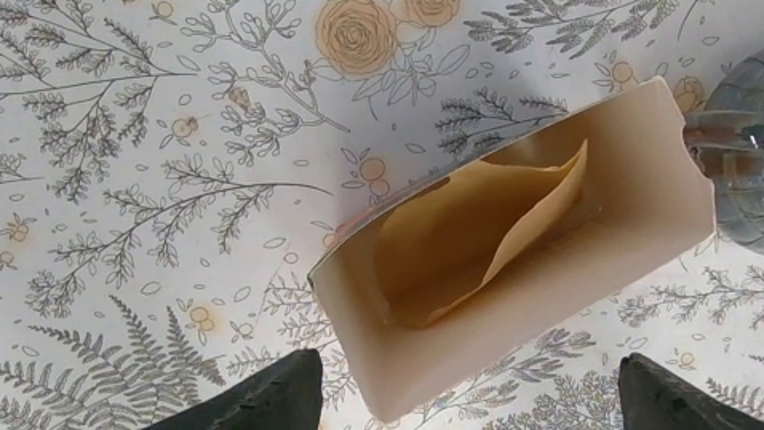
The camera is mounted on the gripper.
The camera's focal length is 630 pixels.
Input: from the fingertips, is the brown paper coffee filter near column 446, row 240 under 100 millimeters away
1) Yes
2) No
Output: 2)
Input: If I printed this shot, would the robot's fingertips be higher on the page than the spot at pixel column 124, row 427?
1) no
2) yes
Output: 2)
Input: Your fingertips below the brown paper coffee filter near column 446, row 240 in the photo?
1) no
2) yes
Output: 2)
